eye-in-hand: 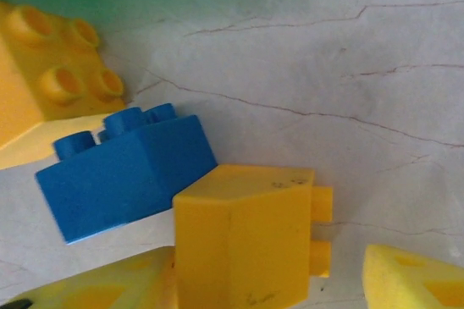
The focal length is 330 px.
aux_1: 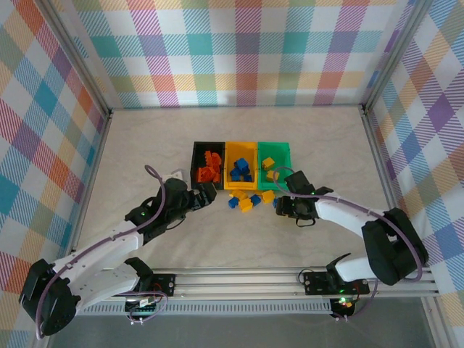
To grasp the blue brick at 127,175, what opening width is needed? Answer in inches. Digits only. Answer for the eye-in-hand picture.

1.0

